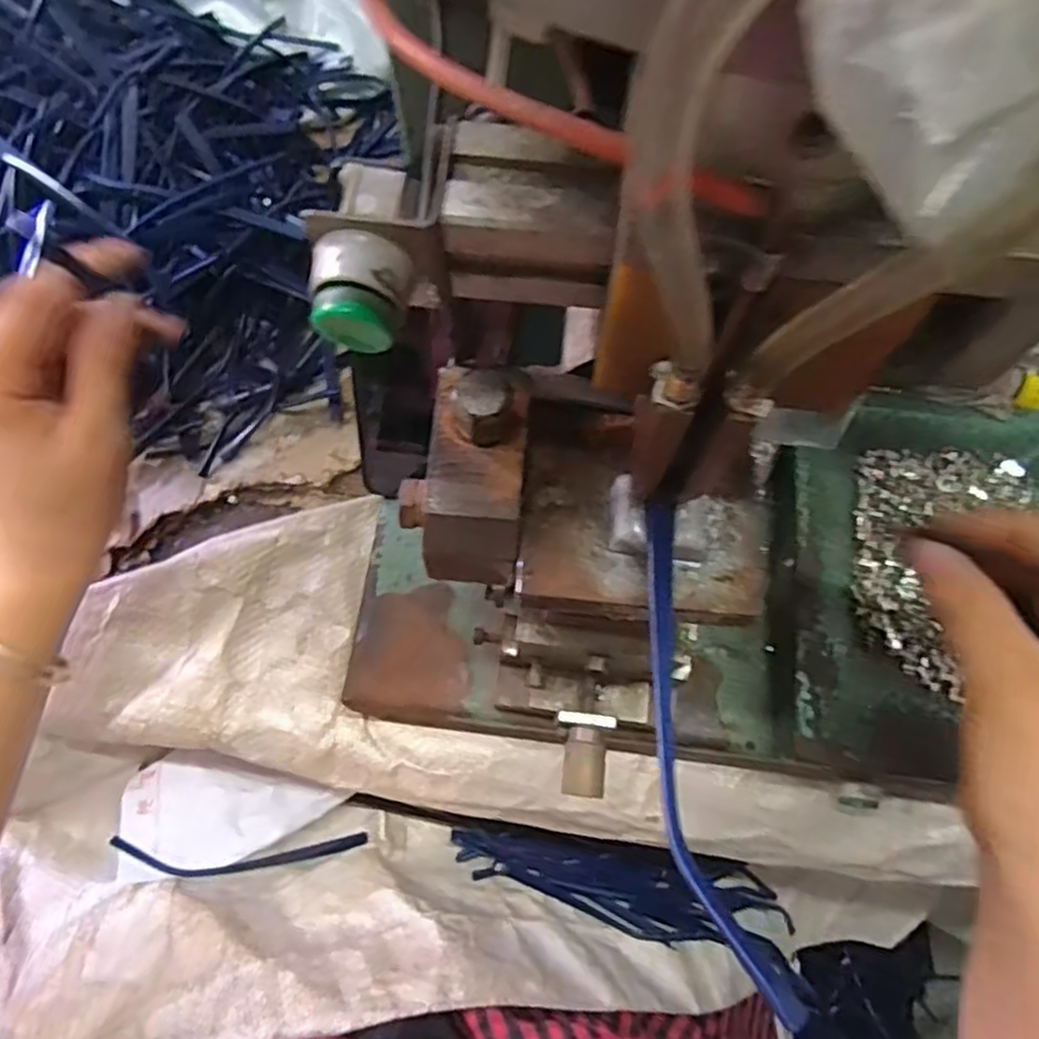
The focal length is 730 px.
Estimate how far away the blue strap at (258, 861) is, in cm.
46.4
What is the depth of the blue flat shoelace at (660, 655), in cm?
19.9
